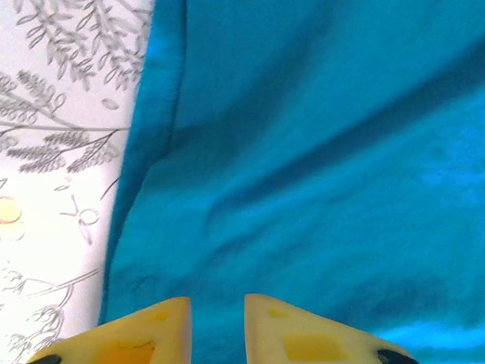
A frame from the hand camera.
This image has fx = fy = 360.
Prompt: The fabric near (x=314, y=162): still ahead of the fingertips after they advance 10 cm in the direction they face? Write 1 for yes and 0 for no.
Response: 0

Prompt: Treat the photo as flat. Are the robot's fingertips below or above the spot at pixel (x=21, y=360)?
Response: The robot's fingertips appear above the spot at pixel (x=21, y=360) in the photo.

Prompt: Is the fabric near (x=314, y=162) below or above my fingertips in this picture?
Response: In the picture, the fabric near (x=314, y=162) is above the fingertips.

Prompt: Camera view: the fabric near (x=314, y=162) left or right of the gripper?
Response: From what I can see, right.

